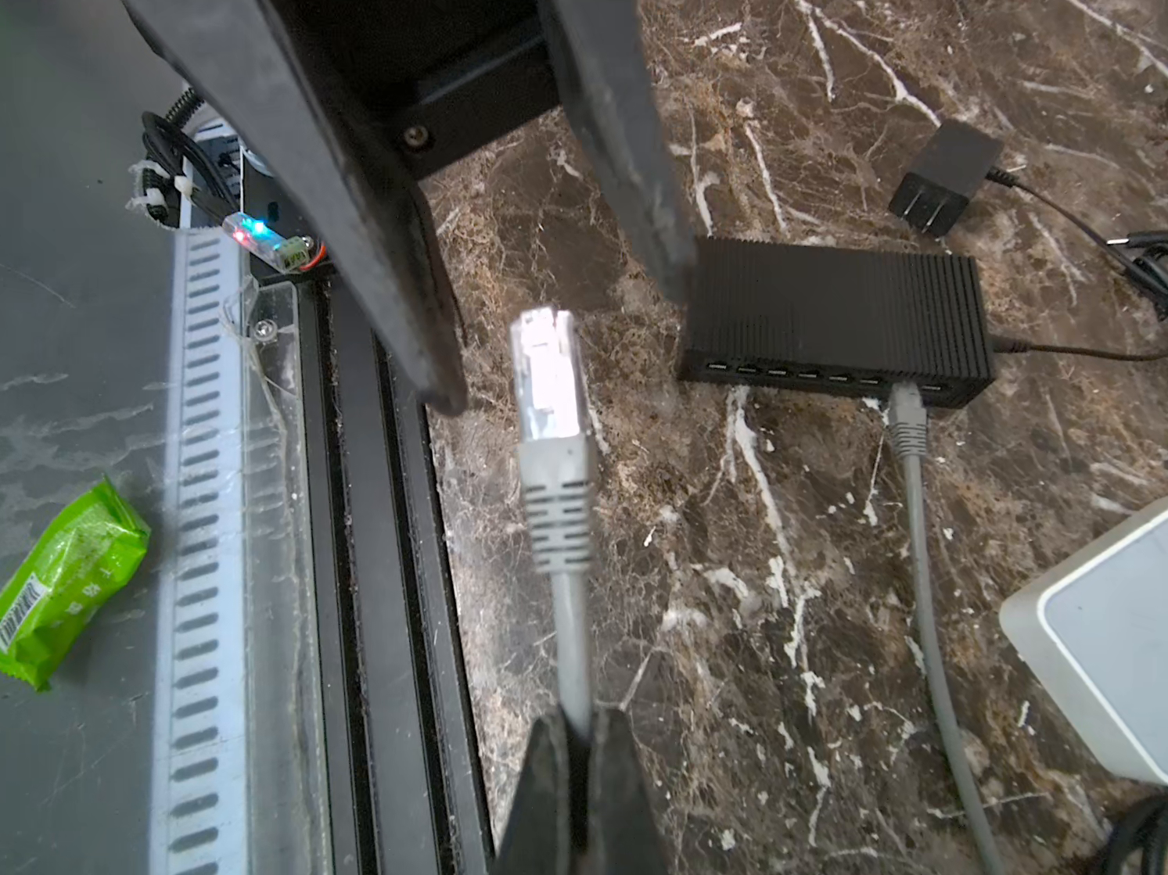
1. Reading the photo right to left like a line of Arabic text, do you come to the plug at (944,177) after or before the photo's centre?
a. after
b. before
b
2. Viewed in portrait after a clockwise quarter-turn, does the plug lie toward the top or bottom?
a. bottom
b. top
a
